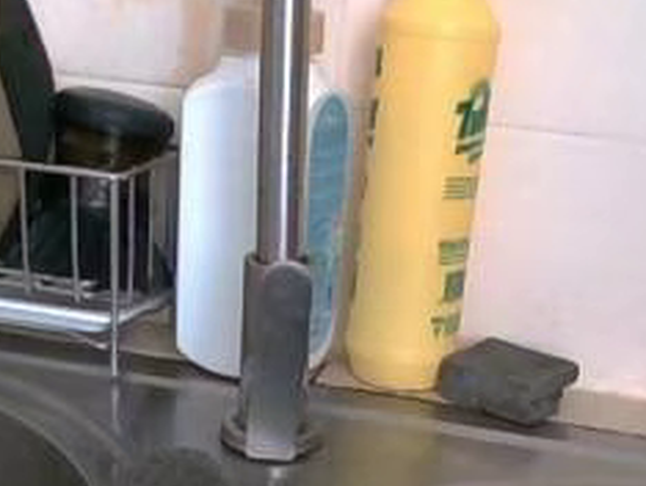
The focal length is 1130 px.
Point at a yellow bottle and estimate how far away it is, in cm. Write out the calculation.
Pixel: (440, 31)
Opposite edges: (372, 129), (482, 154)
Apparent size = sqrt((482 - 372)^2 + (154 - 129)^2) = 113 px
Real size ≈ 4.8 cm
Depth = focal length * real size / apparent size = 1130 * 4.8 / 113 = 48.0 cm
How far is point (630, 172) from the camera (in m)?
0.488
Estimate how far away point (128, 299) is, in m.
0.493
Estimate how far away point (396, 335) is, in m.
0.484
